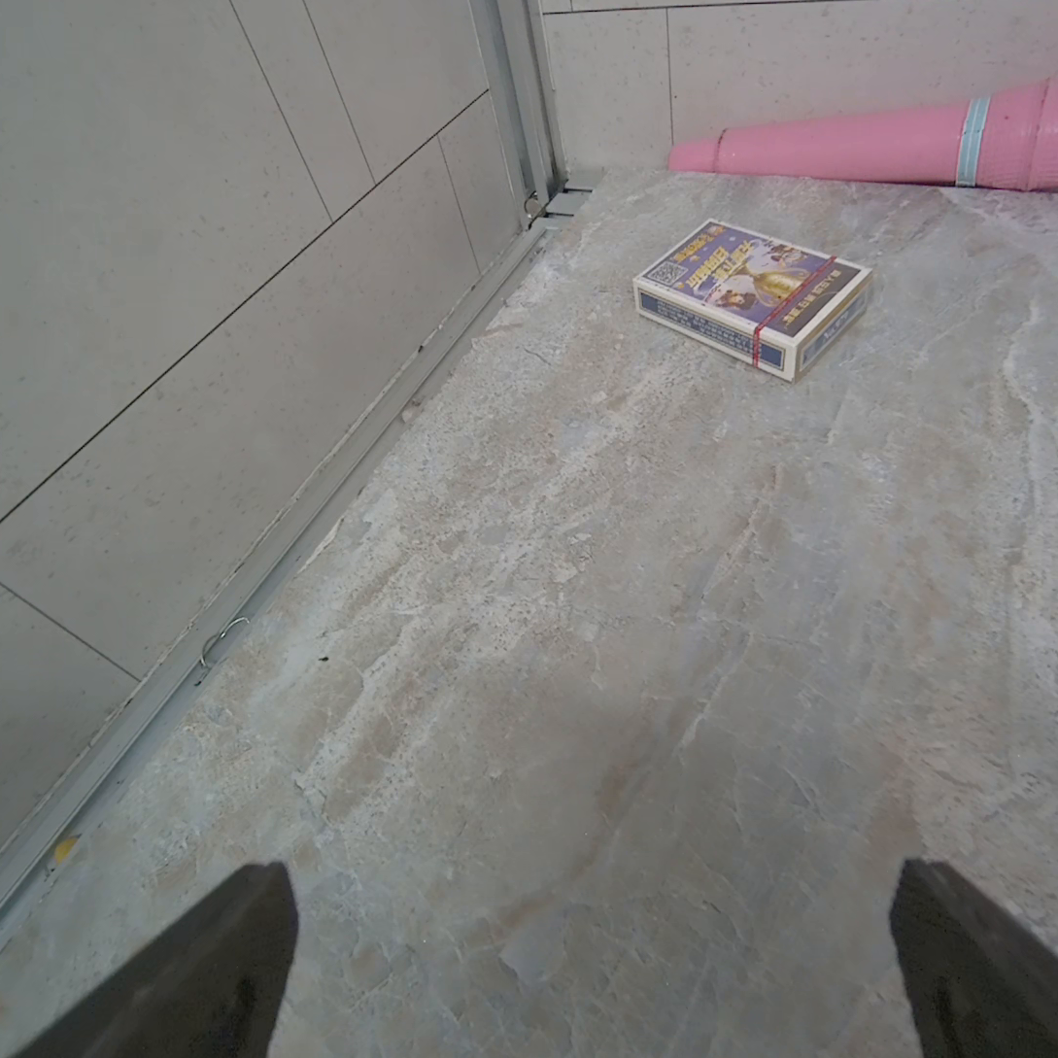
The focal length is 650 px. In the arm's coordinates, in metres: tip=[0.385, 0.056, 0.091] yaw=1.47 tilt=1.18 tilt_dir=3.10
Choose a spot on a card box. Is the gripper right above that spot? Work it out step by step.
Card box: at (755, 308)
Going straight down, the gripper lands at: (645, 973)
Error right in the picture: about 0.058 m
Error up in the picture: about 0.214 m
Picture right, in the arm's axes = (cos(yaw), sin(yaw)) = (cos(1.47), sin(1.47)) = (0.101, 0.995)
Picture up, in the arm's axes = (-sin(yaw), cos(yaw)) = (-0.995, 0.101)
Move = error right * picture right + error up * picture up = 0.058 * (0.101, 0.995) + 0.214 * (-0.995, 0.101) = (-0.207, 0.079) m
Target = tip + move = (0.385, 0.056) + (-0.207, 0.079) = (0.178, 0.135) m
Distance to move = sqrt((-0.207)^2 + 0.079^2) = 0.222 m
Lined up (within 0.02 m)? 0.222 >= 0.02, so no
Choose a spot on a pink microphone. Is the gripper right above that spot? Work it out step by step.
Pink microphone: at (910, 141)
Going straight down, the gripper lands at: (645, 973)
Error right in the picture: about 0.153 m
Error up in the picture: about 0.325 m
Picture right, in the arm's axes = (cos(yaw), sin(yaw)) = (cos(1.47), sin(1.47)) = (0.101, 0.995)
Picture up, in the arm's axes = (-sin(yaw), cos(yaw)) = (-0.995, 0.101)
Move = error right * picture right + error up * picture up = 0.153 * (0.101, 0.995) + 0.325 * (-0.995, 0.101) = (-0.308, 0.185) m
Target = tip + move = (0.385, 0.056) + (-0.308, 0.185) = (0.077, 0.241) m
Distance to move = sqrt((-0.308)^2 + 0.185^2) = 0.359 m
Lined up (within 0.02 m)? 0.359 >= 0.02, so no
